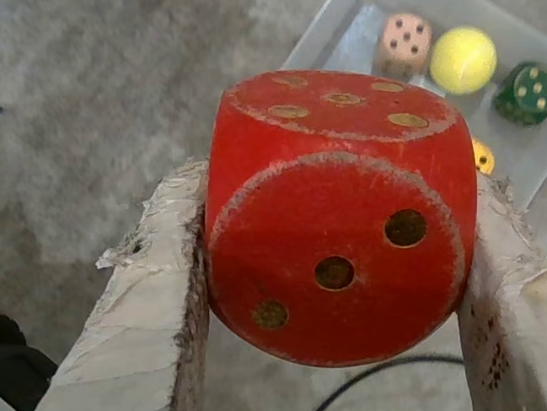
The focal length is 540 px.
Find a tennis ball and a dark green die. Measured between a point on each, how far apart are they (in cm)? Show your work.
Tennis ball: at (465, 54), depth ~ 51.6 cm
Dark green die: at (533, 88), depth ~ 51.8 cm
Gap across the image ~ 7.3 cm
Depth gap = 51.8 - 51.6 = 0.2 cm
Straight-line distance = sqrt(gap across the image**2 + depth gap**2) = sqrt(7.3**2 + 0.2**2) = 7.3 cm
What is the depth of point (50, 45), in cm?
59.7
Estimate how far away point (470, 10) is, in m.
0.522
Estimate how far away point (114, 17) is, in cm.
59.5
